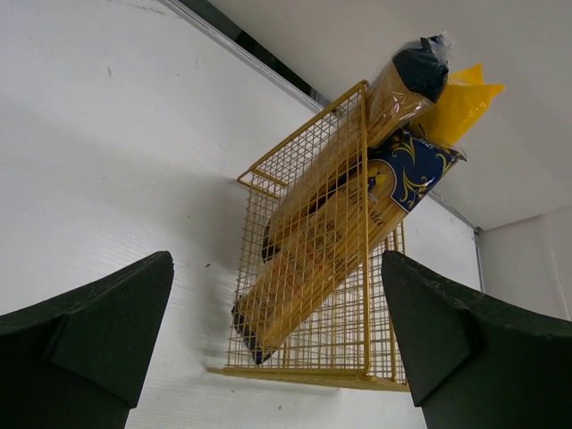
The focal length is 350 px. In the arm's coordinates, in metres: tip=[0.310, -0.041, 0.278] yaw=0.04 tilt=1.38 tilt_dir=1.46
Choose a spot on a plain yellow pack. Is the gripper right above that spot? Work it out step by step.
Plain yellow pack: pixel (466, 98)
Spot straight below the gripper: (117, 327)
Gap right in the image ≈ 0.187 m
Gap up in the image ≈ 0.181 m
Image right, in the arm's axes = (cos(yaw), sin(yaw)) = (cos(0.04), sin(0.04)) = (0.999, 0.040)
Image up, in the arm's axes = (-sin(yaw), cos(yaw)) = (-0.040, 0.999)
Move = gap right · image right + gap up · image up = 0.187 · (0.999, 0.040) + 0.181 · (-0.040, 0.999) = (0.180, 0.188) m
New position = tip + move = (0.310, -0.041) + (0.180, 0.188) = (0.490, 0.147) m
Distance to move = √(0.180² + 0.188²) = 0.260 m
Lined up (within 0.02 m)? 0.260 ≥ 0.02, so no
